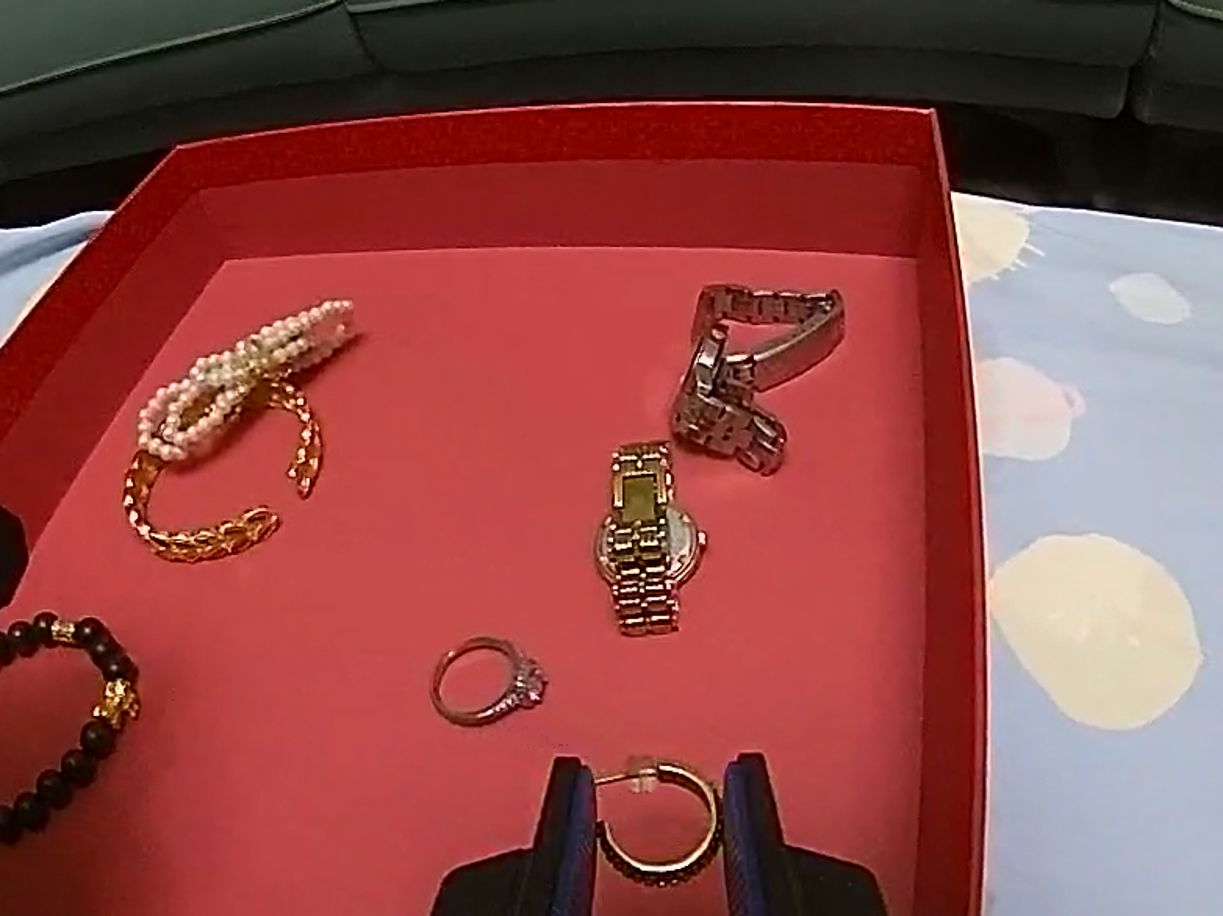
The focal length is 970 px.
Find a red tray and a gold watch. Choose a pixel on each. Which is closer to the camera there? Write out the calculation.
Red tray: at (283, 813), depth ≈ 17.8 cm
Gold watch: at (649, 544), depth ≈ 19.8 cm
Depths: 17.8 < 19.8
Closer: red tray
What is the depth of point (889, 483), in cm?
21.3
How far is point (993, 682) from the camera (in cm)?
18.0
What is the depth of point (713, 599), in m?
0.200
